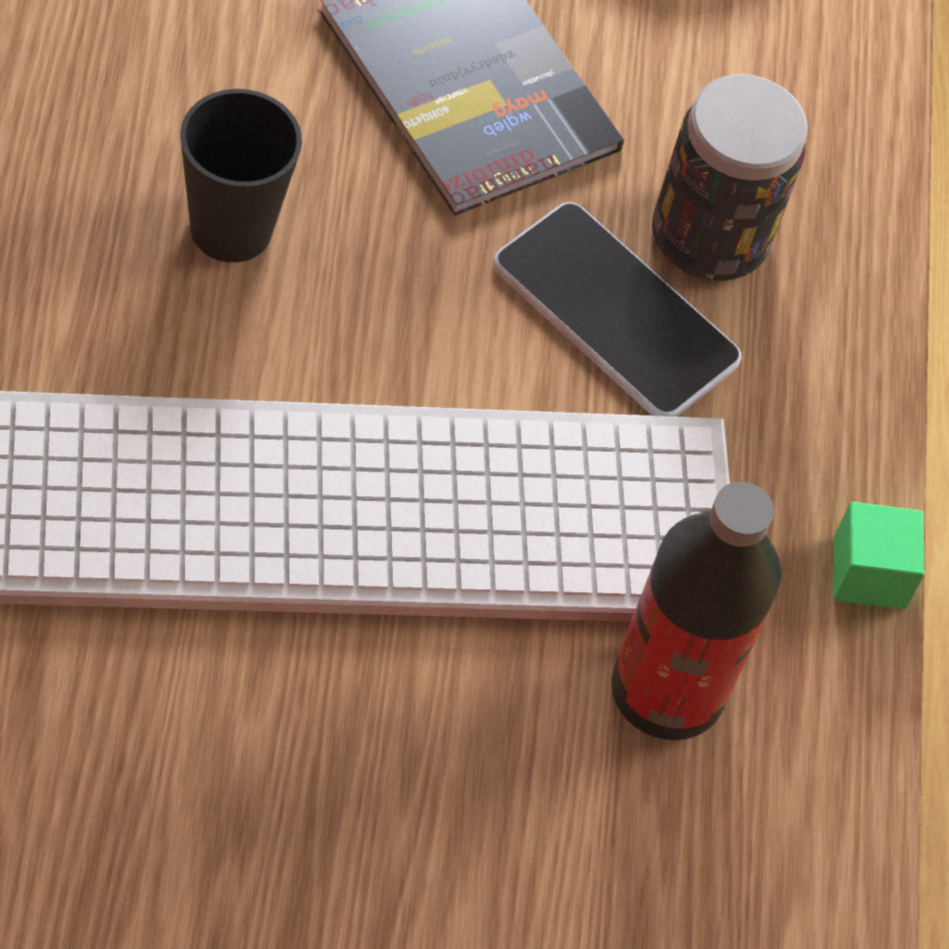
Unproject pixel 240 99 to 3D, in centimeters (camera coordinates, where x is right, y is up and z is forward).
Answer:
(-13.4, 21.5, 169.4)

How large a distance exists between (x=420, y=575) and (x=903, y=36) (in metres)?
0.531

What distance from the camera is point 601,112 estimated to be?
1.818m

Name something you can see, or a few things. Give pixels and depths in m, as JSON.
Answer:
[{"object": "jar", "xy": [730, 177], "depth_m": 1.693}, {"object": "bottle", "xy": [698, 616], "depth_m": 1.498}]

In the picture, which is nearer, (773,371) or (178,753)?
(178,753)

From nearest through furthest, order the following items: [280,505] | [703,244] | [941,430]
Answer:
[280,505] < [703,244] < [941,430]

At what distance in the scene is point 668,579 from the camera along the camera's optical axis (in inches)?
59.11

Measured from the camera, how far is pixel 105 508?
1622 mm

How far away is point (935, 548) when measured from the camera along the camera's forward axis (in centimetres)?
259.4

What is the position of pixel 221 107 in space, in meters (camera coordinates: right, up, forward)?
(-0.145, 0.211, 1.696)

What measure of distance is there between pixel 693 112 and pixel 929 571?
97.2 cm

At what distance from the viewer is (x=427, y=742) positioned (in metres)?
1.594

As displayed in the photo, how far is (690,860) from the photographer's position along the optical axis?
157.9 cm

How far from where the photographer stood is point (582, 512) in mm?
1662

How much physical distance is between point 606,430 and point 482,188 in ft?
0.601

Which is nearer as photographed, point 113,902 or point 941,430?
point 113,902

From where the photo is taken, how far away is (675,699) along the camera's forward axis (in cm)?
157.4

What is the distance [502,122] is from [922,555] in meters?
0.382
